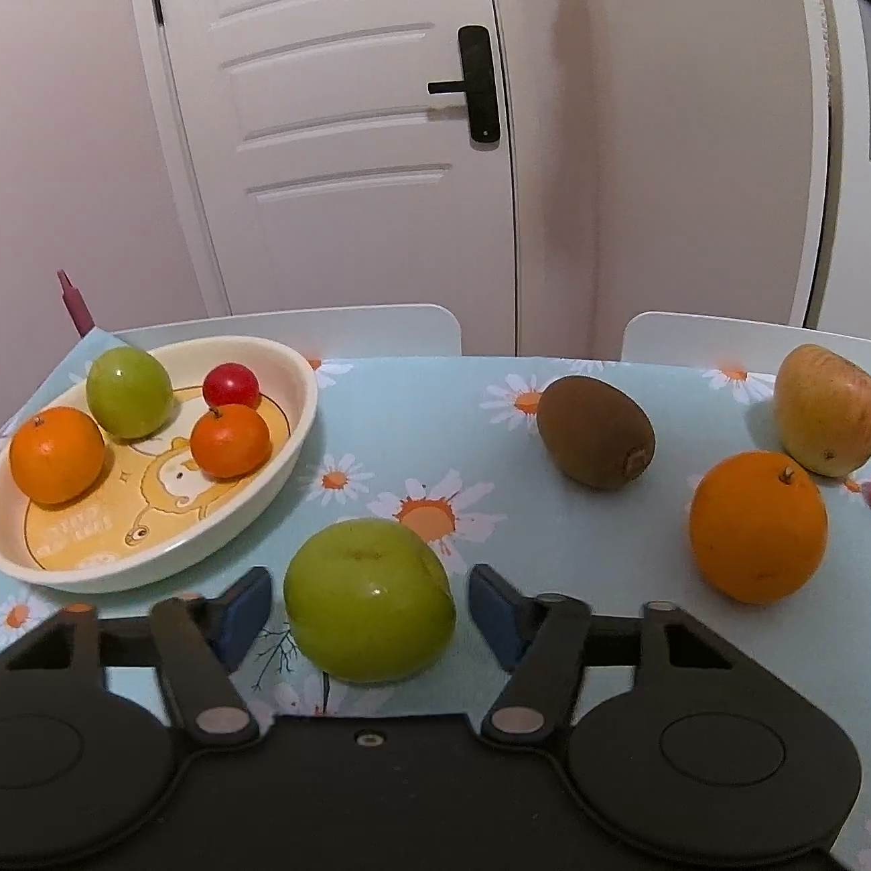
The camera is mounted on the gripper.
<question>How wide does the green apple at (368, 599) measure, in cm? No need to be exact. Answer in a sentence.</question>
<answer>Measured across, the green apple at (368, 599) comes to 5 cm.</answer>
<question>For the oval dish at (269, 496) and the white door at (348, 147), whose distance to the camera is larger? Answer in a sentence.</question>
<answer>In this photo, of the oval dish at (269, 496) and the white door at (348, 147), the more distant one is the white door.</answer>
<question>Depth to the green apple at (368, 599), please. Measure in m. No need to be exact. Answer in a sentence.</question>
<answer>From the viewpoint of this photo, the green apple at (368, 599) is 0.12 m away.</answer>
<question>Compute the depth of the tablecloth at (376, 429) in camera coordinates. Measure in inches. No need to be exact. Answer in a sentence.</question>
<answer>The depth of the tablecloth at (376, 429) is 10 in.</answer>
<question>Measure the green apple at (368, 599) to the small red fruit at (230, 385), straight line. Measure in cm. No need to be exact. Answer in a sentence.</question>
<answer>The real-world distance between the green apple at (368, 599) and the small red fruit at (230, 385) is approximately 18 cm.</answer>
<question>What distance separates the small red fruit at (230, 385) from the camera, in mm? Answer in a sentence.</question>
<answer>The depth of the small red fruit at (230, 385) is 269 mm.</answer>
